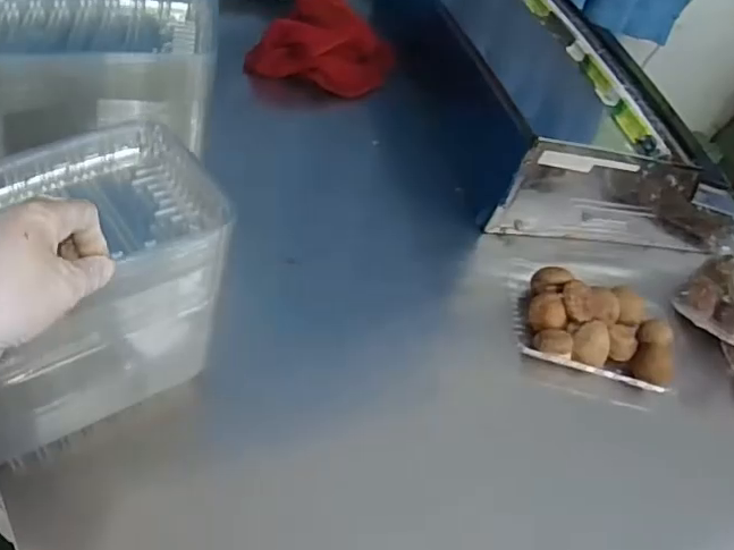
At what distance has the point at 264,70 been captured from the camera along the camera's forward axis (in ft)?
2.91

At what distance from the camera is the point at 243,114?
0.88 meters

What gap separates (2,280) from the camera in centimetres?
30.8

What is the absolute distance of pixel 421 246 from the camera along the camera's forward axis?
0.84m

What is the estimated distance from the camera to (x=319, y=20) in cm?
90.4

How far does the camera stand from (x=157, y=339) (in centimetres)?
48.4

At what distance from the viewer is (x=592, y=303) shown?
740 mm

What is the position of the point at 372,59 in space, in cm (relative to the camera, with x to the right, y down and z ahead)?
(1.8, -29.5, 92.5)

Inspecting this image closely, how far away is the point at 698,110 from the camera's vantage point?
6.685 feet

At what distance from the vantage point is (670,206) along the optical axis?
886mm
